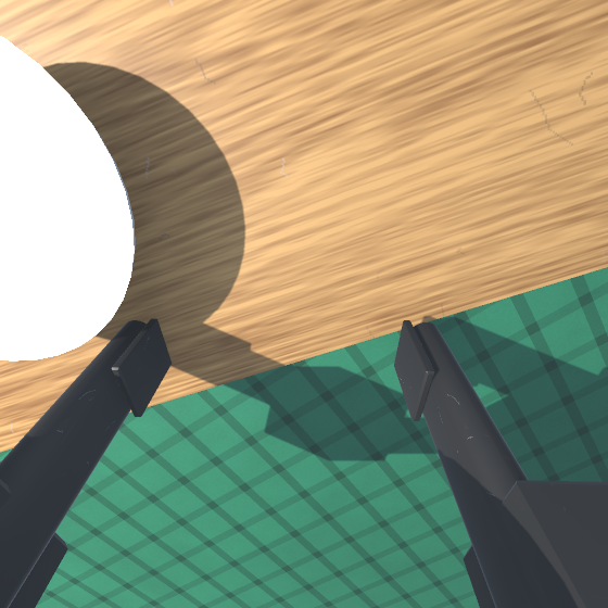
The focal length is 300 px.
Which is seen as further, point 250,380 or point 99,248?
point 250,380

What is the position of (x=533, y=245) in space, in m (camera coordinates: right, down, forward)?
(0.073, -0.019, 0.095)

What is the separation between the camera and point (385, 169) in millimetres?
87

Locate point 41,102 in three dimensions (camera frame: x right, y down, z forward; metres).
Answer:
(-0.062, -0.048, 0.070)

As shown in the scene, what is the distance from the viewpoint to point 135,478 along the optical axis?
0.130 metres

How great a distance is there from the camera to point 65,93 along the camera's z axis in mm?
61

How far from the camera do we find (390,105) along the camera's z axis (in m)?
0.081

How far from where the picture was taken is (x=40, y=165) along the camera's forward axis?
0.270 ft

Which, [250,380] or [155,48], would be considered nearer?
[155,48]

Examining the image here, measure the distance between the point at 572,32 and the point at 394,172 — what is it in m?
0.054

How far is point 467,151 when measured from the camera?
0.085 metres

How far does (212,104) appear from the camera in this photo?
8.1 centimetres

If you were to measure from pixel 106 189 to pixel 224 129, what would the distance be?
36 millimetres

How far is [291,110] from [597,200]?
95mm

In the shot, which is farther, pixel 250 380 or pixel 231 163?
pixel 250 380

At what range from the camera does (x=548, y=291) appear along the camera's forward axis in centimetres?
10.2

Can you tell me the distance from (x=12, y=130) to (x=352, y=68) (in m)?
0.092
